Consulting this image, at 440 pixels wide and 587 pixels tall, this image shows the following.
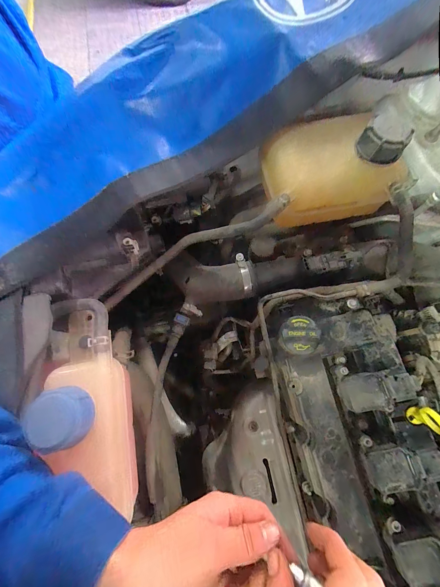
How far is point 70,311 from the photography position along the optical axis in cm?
31.6

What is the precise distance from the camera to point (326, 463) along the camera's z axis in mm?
323

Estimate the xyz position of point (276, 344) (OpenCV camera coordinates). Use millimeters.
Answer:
(89, 80, 399)

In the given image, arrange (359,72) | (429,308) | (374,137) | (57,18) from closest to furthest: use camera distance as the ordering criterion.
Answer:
1. (374,137)
2. (359,72)
3. (429,308)
4. (57,18)

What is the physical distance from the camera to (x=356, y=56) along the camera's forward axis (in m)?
0.319

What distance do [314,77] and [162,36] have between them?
0.209 meters

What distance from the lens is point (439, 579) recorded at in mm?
265

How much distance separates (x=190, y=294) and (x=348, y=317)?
245 mm

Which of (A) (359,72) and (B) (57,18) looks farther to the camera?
(B) (57,18)

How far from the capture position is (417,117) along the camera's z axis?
0.411 m

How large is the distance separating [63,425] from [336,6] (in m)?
0.572

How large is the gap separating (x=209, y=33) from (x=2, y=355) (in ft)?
1.554

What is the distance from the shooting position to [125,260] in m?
0.367

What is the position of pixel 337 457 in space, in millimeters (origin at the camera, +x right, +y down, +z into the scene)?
(151, 210, 325)

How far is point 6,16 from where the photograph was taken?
1.411ft

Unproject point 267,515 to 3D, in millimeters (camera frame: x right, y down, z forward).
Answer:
(40, 186, 213)

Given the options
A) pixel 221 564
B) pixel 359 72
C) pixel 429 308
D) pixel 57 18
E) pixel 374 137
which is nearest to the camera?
pixel 221 564

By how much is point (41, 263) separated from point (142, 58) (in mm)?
299

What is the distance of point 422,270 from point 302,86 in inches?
13.11

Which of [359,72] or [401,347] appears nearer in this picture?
[359,72]

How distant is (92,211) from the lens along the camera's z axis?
0.325 m

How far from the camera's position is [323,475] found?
1.057 feet

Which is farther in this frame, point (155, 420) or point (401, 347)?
point (401, 347)
